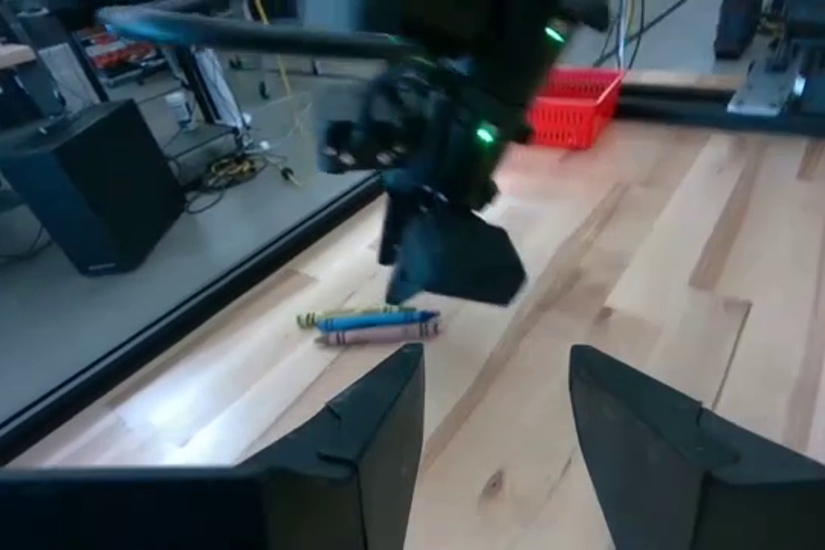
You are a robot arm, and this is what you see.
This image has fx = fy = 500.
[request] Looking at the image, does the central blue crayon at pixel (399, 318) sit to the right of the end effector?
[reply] No
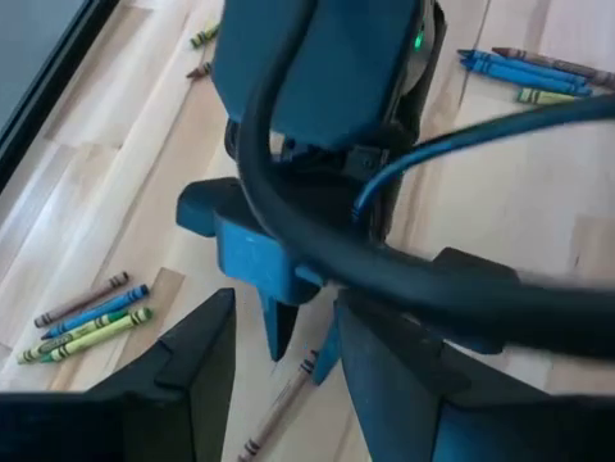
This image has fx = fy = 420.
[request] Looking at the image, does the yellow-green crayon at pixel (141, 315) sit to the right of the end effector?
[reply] No
